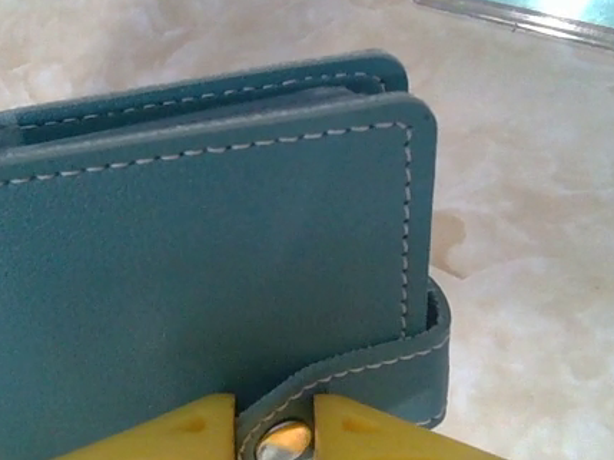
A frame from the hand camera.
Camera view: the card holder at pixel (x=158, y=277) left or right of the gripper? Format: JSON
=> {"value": "left"}
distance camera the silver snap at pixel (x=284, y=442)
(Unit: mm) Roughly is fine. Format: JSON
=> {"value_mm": 85}
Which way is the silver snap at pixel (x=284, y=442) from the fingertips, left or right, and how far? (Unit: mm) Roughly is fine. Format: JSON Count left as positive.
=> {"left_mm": -1}
